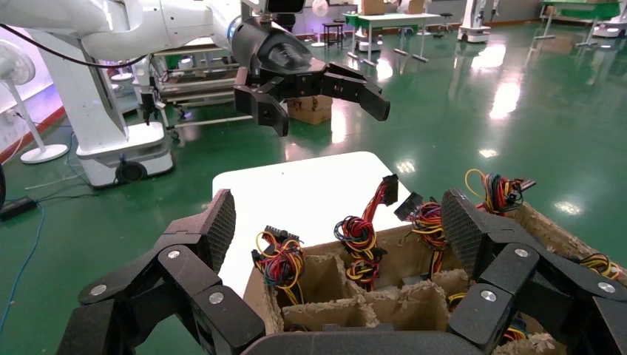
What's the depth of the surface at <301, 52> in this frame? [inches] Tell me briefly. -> The surface at <301, 52> sits 14.1 inches from the camera.
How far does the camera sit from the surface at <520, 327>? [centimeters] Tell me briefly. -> Seen from the camera, the surface at <520, 327> lies at a depth of 32.0 centimeters.
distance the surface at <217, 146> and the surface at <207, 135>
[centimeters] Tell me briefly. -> The distance from the surface at <217, 146> to the surface at <207, 135> is 26.0 centimeters.
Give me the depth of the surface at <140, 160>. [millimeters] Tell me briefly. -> The camera is separated from the surface at <140, 160> by 2113 millimeters.
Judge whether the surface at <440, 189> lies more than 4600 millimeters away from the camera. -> no
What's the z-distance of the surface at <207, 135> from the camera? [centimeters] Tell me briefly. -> From where the picture was taken, the surface at <207, 135> is about 278.6 centimeters away.
